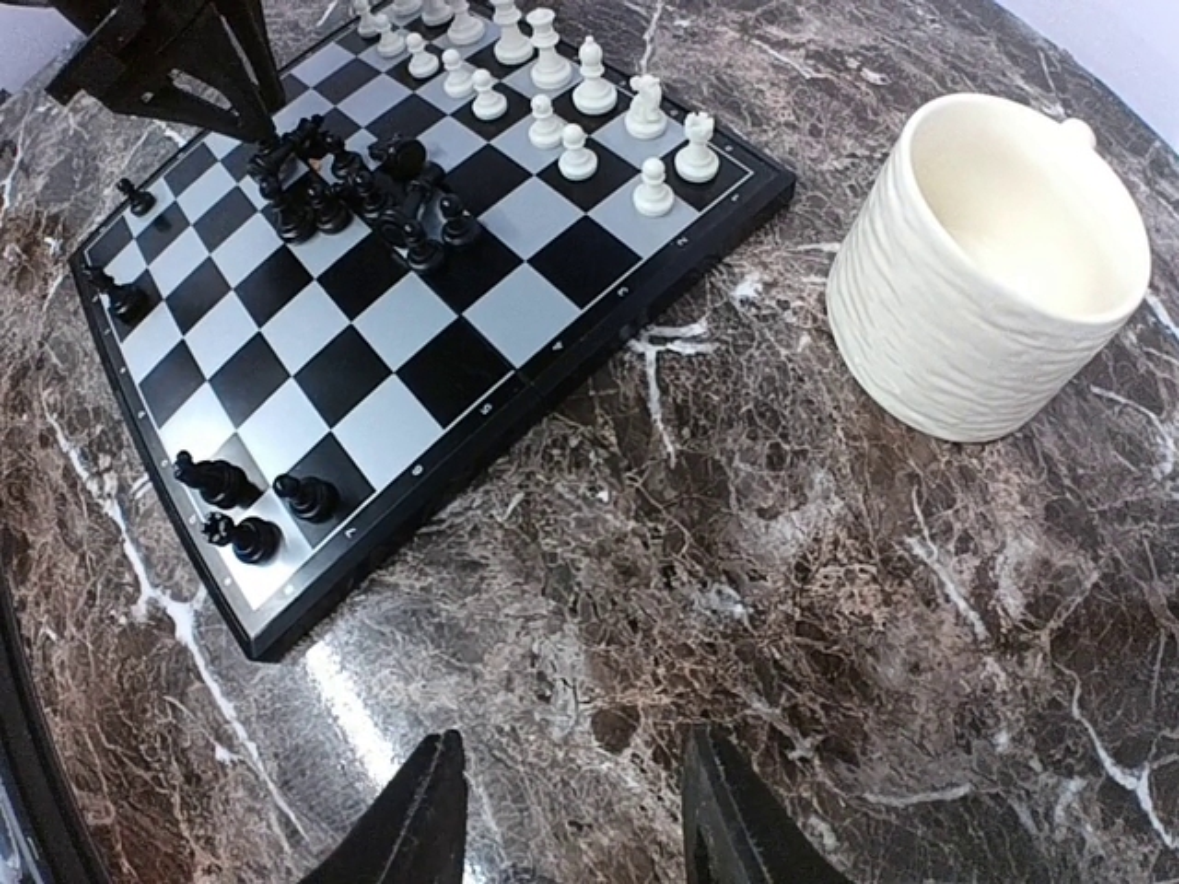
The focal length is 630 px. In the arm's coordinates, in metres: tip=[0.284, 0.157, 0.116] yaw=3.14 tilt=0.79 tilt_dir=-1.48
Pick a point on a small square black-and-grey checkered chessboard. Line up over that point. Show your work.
Small square black-and-grey checkered chessboard: pixel (321, 360)
Spot straight below the gripper: (606, 711)
Gap right in the picture ≈ -0.107 m
Gap up in the picture ≈ 0.126 m
Picture right, in the arm's axes = (cos(yaw), sin(yaw)) = (cos(3.14), sin(3.14)) = (-1.000, 0.002)
Picture up, in the arm's axes = (-sin(yaw), cos(yaw)) = (-0.002, -1.000)
Move = gap right · picture right + gap up · picture up = -0.107 · (-1.000, 0.002) + 0.126 · (-0.002, -1.000) = (0.107, -0.126) m
New position = tip + move = (0.284, 0.157) + (0.107, -0.126) = (0.391, 0.031) m
Length of the move = √(0.107² + (-0.126)²) = 0.165 m
Lined up before the move (within 0.02 m)? 0.165 ≥ 0.02, so no
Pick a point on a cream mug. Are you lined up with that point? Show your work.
Cream mug: pixel (960, 345)
Spot straight below the gripper: (606, 711)
Gap right in the picture ≈ 0.109 m
Gap up in the picture ≈ 0.097 m
Picture right, in the arm's axes = (cos(yaw), sin(yaw)) = (cos(3.14), sin(3.14)) = (-1.000, 0.002)
Picture up, in the arm's axes = (-sin(yaw), cos(yaw)) = (-0.002, -1.000)
Move = gap right · picture right + gap up · picture up = 0.109 · (-1.000, 0.002) + 0.097 · (-0.002, -1.000) = (-0.109, -0.097) m
New position = tip + move = (0.284, 0.157) + (-0.109, -0.097) = (0.175, 0.060) m
Length of the move = √((-0.109)² + (-0.097)²) = 0.146 m
Lined up (within 0.02 m)? 0.146 ≥ 0.02, so no
